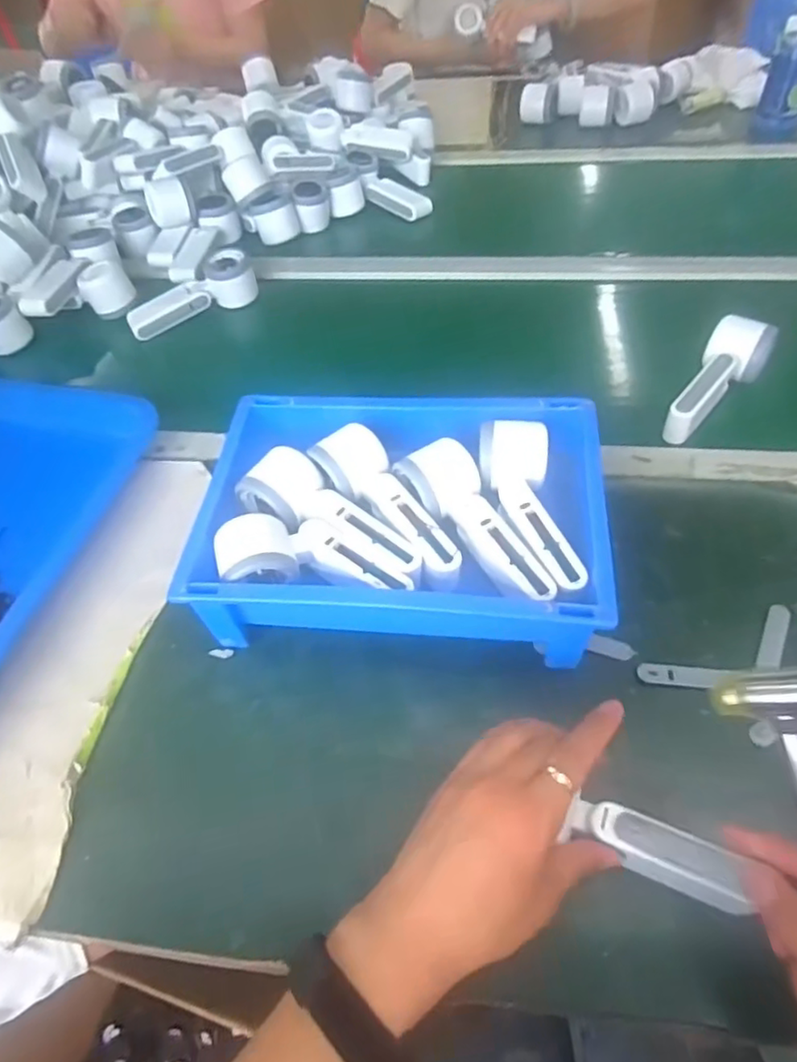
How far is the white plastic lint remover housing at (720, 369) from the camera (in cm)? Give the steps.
Endpoints: (752, 319), (680, 446)
Actual size: about 14.4 cm
Apparent size = sqrt((752 - 680)^2 + (446 - 319)^2) = 146 px
Focal length: about 630 px
Distance from the camera = focal length * actual size / apparent size = 630 * 14.4 / 146 = 62.1 cm
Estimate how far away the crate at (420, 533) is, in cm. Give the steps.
Endpoints: (169, 590), (619, 619)
Actual size: about 36.8 cm
Apparent size = sqrt((619 - 169)^2 + (619 - 590)^2) = 451 px
Distance from the camera = focal length * actual size / apparent size = 630 * 36.8 / 451 = 51.4 cm
